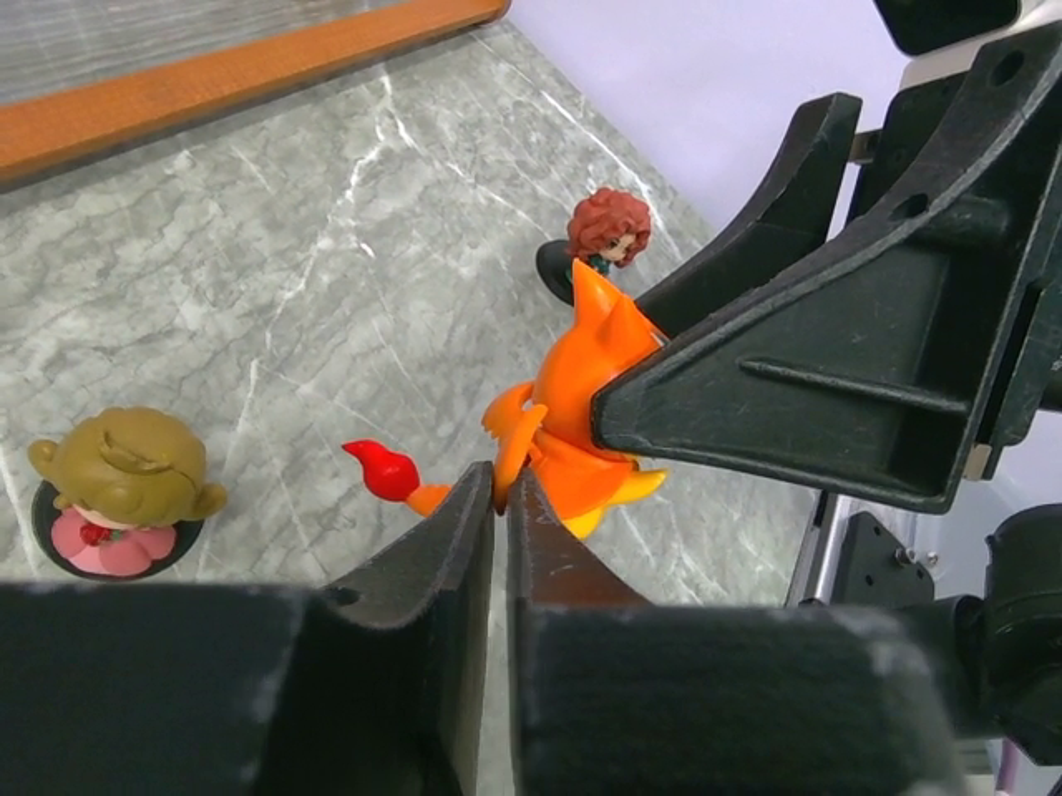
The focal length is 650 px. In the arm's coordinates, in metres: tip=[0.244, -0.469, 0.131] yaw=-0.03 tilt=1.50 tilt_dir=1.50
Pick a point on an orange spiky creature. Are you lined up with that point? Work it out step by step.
Orange spiky creature: at (536, 422)
Where the gripper would land if lowered straight down: (351, 606)
Offset right in the picture ≈ 0.006 m
Offset up in the picture ≈ 0.015 m
Picture right, in the arm's axes = (cos(yaw), sin(yaw)) = (cos(-0.03), sin(-0.03)) = (1.000, -0.030)
Picture up, in the arm's axes = (-sin(yaw), cos(yaw)) = (0.030, 1.000)
Move = offset right × picture right + offset up × picture up = 0.006 × (1.000, -0.030) + 0.015 × (0.030, 1.000) = (0.006, 0.015) m
New position = tip + move = (0.244, -0.469) + (0.006, 0.015) = (0.250, -0.454) m
Distance to move = √(0.006² + 0.015²) = 0.016 m
Lined up (within 0.02 m)? 0.016 < 0.02, so yes
